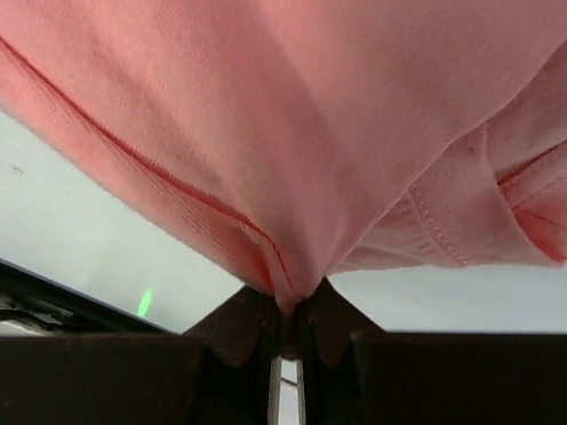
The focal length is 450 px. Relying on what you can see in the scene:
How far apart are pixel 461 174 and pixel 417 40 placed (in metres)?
0.042

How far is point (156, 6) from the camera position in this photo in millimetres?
95

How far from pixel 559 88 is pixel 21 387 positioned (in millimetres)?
116

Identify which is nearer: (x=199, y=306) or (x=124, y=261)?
(x=124, y=261)

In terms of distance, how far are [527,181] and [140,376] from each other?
0.120 meters

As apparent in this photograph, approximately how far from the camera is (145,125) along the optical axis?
0.118 meters

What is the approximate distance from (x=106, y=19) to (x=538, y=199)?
123 millimetres

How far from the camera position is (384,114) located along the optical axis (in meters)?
0.114

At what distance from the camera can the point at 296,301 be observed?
117 millimetres

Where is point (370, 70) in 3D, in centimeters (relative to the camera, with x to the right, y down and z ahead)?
(2.1, -3.4, 10.7)

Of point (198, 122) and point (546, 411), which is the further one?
point (198, 122)

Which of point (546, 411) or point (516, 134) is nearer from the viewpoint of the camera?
point (546, 411)

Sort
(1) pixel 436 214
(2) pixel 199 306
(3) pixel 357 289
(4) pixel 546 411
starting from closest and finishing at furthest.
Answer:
(4) pixel 546 411, (1) pixel 436 214, (3) pixel 357 289, (2) pixel 199 306

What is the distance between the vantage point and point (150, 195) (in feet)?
0.419

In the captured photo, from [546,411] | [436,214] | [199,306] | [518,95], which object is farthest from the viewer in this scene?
[199,306]

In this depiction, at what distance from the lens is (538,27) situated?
0.093m

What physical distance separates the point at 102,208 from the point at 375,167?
0.333 feet

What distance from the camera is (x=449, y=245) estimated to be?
0.142 metres

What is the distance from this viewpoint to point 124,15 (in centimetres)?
9.9

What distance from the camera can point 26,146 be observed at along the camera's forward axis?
0.141 meters

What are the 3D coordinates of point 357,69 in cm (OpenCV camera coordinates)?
(1.8, -3.4, 10.7)

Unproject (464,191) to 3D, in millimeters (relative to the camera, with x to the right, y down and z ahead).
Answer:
(52, -6, 129)

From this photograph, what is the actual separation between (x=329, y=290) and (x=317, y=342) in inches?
1.12
